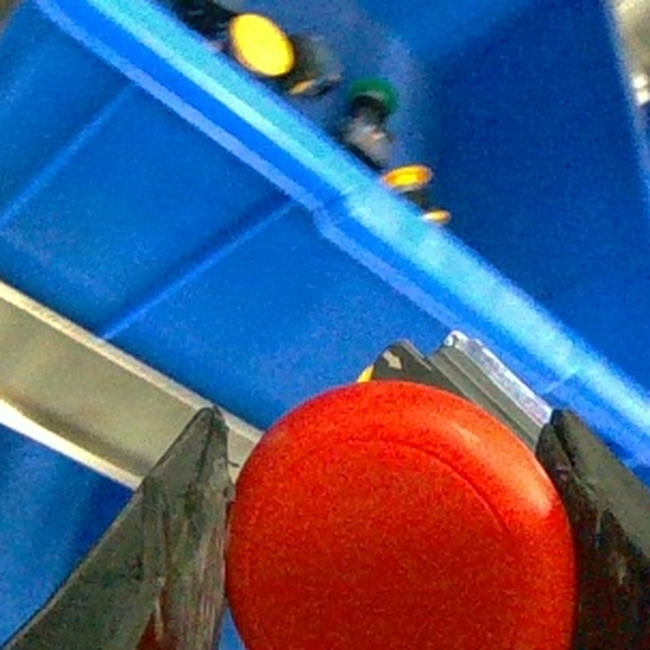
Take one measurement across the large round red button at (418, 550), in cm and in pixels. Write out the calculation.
Physical size: about 3.4 cm
Opposite edges: (227, 576), (573, 530)
Apparent size = sqrt((573 - 227)^2 + (576 - 530)^2) = 349 px
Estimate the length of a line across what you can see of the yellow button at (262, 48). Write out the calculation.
Physical size: about 4.9 cm
Opposite edges: (233, 19), (286, 72)
Apparent size = sqrt((286 - 233)^2 + (72 - 19)^2) = 75 px
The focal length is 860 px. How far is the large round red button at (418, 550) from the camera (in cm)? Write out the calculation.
Distance = focal length * physical size / apparent size = 860 * 3.4 / 349 = 8.4 cm
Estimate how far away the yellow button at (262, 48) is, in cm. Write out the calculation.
Distance = focal length * physical size / apparent size = 860 * 4.9 / 75 = 56.2 cm
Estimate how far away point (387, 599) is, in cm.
8.1
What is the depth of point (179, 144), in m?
0.295
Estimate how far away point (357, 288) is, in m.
0.334
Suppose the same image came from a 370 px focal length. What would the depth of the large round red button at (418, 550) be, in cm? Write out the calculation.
Distance = focal length * physical size / apparent size = 370 * 3.4 / 349 = 3.6 cm
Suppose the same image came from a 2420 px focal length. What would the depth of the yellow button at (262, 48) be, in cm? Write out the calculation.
Distance = focal length * physical size / apparent size = 2420 * 4.9 / 75 = 158.1 cm
